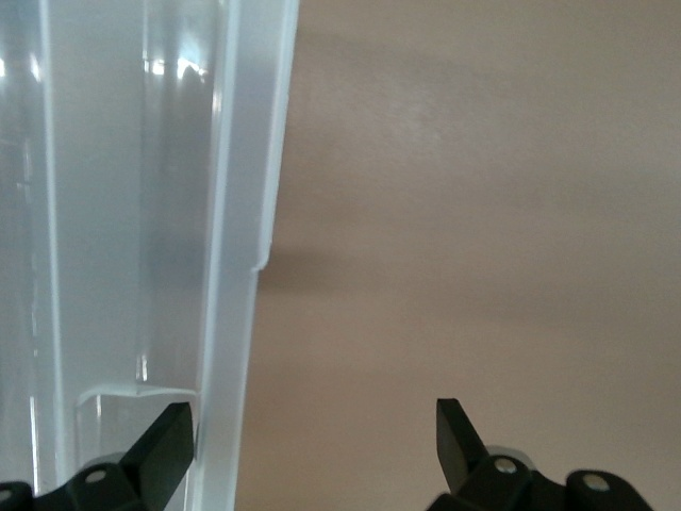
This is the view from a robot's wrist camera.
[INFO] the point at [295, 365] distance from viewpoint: 0.34 m
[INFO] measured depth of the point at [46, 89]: 0.23 m
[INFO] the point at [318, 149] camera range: 0.29 m
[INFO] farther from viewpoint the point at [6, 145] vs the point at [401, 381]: the point at [401, 381]
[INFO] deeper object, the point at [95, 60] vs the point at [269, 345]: the point at [269, 345]
